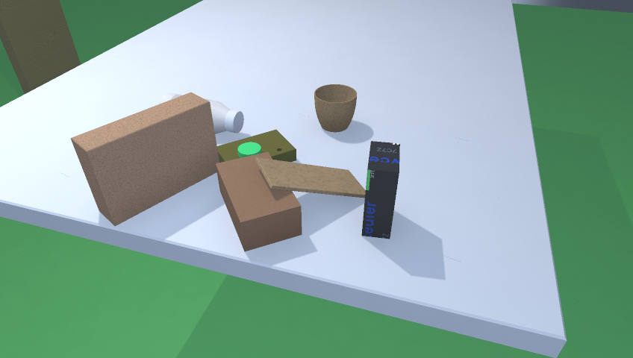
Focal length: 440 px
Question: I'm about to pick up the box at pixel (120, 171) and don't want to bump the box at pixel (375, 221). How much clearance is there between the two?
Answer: 186 millimeters

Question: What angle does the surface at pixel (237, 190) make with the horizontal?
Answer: 0°

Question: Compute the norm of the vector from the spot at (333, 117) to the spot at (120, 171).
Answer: 279 millimeters

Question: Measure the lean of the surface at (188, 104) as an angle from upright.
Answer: 90°

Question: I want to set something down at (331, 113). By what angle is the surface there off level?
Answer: 84°

